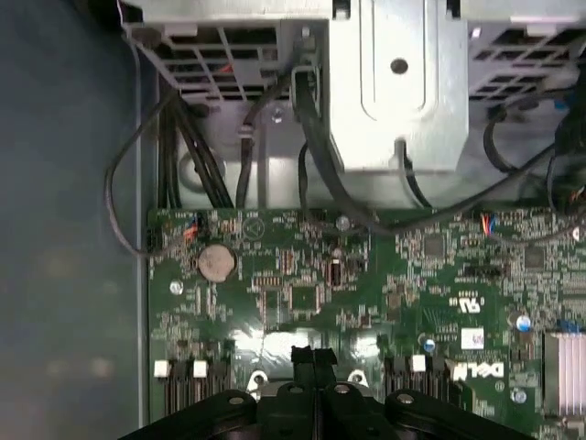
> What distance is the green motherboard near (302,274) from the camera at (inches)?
8.2
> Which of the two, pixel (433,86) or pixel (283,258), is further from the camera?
pixel (283,258)
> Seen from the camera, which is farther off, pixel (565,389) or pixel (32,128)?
pixel (565,389)
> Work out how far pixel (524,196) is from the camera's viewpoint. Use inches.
8.7
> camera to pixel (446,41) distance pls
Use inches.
4.9
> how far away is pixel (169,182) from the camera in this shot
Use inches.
8.7
